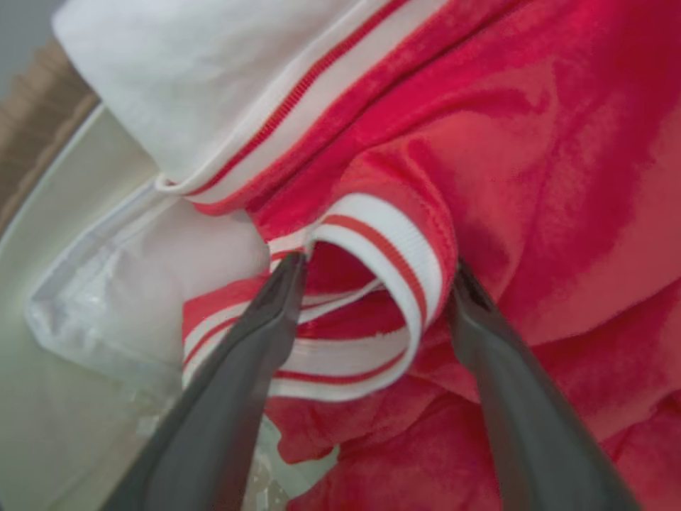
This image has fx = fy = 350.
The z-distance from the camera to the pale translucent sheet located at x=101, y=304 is 12.0 centimeters.
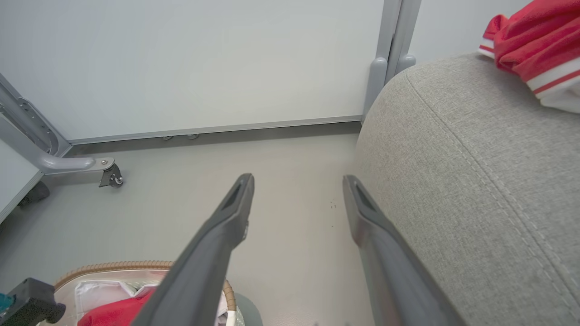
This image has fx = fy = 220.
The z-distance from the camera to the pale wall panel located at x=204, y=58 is 53.6 centimeters.
